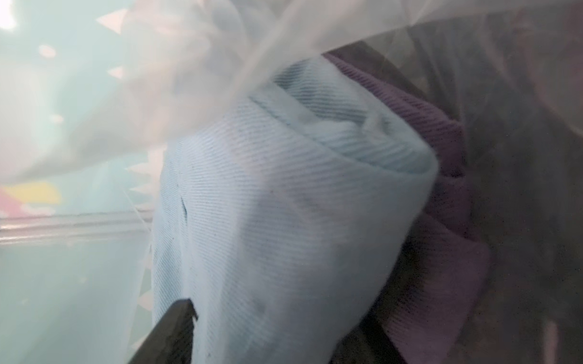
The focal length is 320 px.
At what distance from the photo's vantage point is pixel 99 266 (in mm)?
541

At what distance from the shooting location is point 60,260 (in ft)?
1.721

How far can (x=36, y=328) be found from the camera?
47.9 centimetres

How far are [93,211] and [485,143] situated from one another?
1.981 ft

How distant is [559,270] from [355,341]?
2.08 inches

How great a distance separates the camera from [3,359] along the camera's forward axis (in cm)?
45.1

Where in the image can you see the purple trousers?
[451,258]

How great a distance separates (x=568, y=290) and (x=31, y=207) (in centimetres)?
64.1

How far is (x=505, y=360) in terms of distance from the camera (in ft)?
0.338

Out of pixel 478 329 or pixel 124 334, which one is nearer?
pixel 478 329

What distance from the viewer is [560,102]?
81mm

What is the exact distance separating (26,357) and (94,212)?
0.204 m

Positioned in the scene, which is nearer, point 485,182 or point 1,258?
point 485,182

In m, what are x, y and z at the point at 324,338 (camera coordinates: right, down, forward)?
(0.008, 0.035, 0.085)

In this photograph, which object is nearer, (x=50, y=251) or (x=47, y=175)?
(x=47, y=175)

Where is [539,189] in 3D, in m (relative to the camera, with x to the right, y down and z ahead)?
(0.064, 0.001, 0.088)

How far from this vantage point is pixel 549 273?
0.291 feet

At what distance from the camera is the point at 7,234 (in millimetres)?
499

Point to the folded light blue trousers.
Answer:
(288,209)
